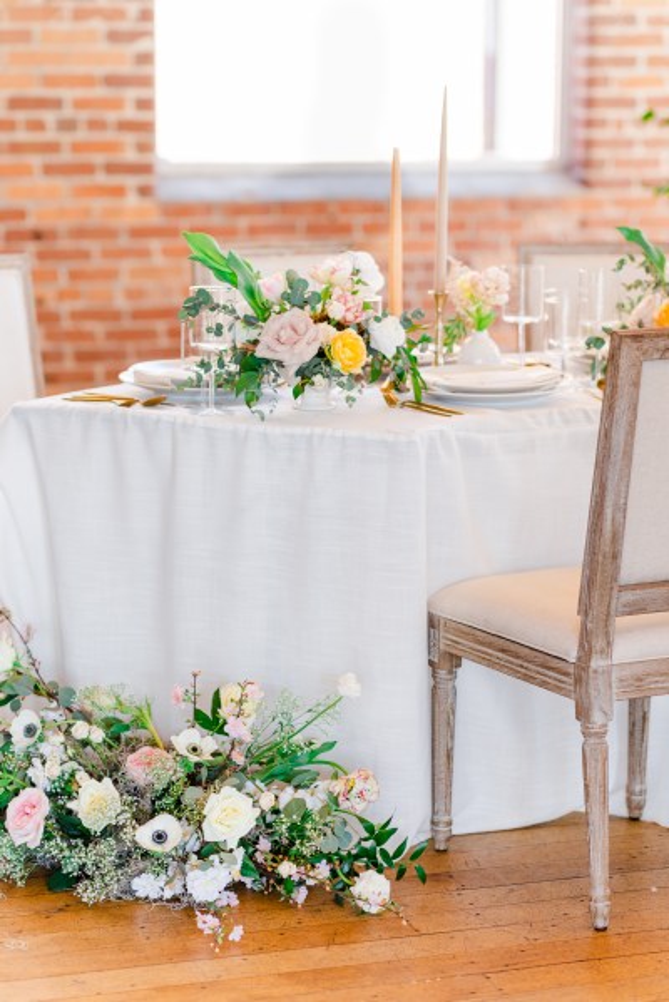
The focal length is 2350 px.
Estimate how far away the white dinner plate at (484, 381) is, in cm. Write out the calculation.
Opposite edges: (425, 382), (561, 376)
True span ≈ 25.6 cm
Apparent span = sqrt((561 - 425)^2 + (382 - 376)^2) = 136 px
Distance = focal length * true span / apparent span = 2350 * 25.6 / 136 = 442.4 cm
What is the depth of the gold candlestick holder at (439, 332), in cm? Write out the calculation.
Opposite edges: (439, 290), (439, 365)
True span ≈ 15.4 cm
Apparent span = 365 - 290 = 75 px
Distance = focal length * true span / apparent span = 2350 * 15.4 / 75 = 482.5 cm
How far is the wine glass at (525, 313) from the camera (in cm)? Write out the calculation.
Opposite edges: (535, 266), (518, 352)
True span ≈ 18.9 cm
Apparent span = sqrt((535 - 518)^2 + (352 - 266)^2) = 88 px
Distance = focal length * true span / apparent span = 2350 * 18.9 / 88 = 504.7 cm
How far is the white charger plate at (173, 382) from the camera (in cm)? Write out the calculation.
Opposite edges: (118, 377), (241, 402)
True span ≈ 23.4 cm
Apparent span = sqrt((241 - 118)^2 + (402 - 377)^2) = 126 px
Distance = focal length * true span / apparent span = 2350 * 23.4 / 126 = 436.4 cm
